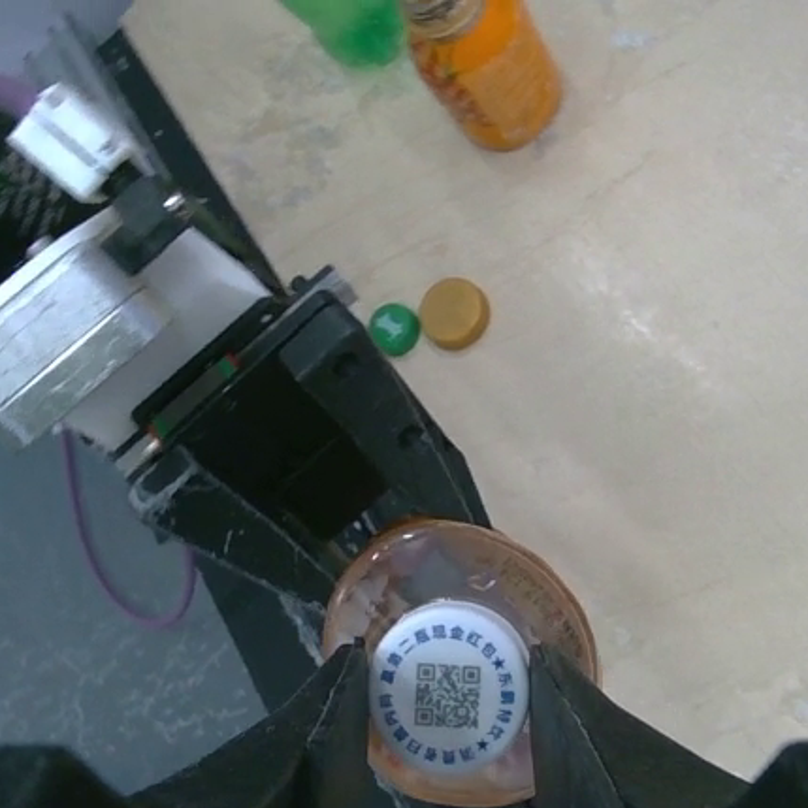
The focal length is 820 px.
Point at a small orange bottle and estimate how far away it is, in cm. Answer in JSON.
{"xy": [479, 48], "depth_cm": 39.2}
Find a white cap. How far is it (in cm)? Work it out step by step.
Pixel: (451, 682)
Edge pixels: (449, 601), (449, 773)
Apparent size = 773 - 601 = 172 px
Real size: about 2.8 cm
Depth = focal length * real size / apparent size = 820 * 2.8 / 172 = 13.3 cm
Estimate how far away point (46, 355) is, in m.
0.16
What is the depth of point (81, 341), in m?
0.16
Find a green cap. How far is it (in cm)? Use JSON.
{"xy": [396, 324], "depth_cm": 47.8}
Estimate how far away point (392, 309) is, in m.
0.48
